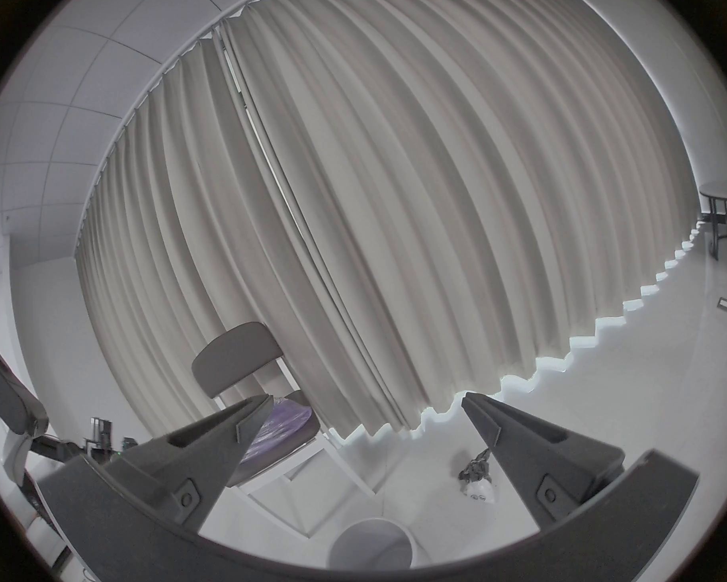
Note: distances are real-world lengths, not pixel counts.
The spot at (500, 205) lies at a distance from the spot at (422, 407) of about 93 cm.
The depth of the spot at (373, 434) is 92 cm.
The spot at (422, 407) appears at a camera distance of 89 cm.
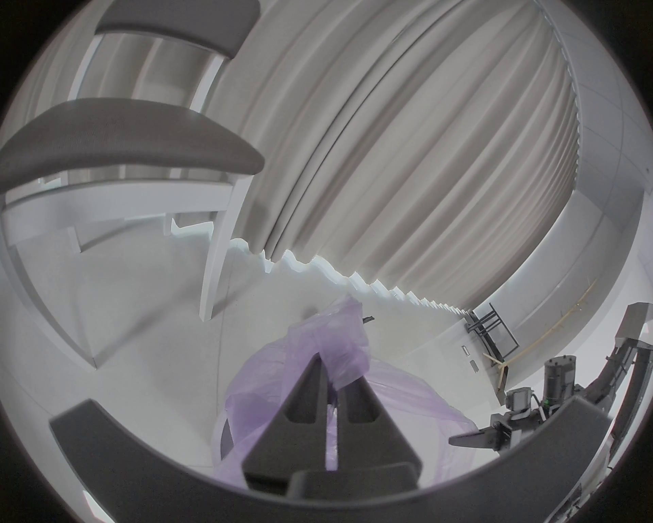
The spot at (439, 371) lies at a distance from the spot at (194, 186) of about 130 cm.
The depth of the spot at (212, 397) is 30 cm.
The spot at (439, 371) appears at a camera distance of 83 cm.
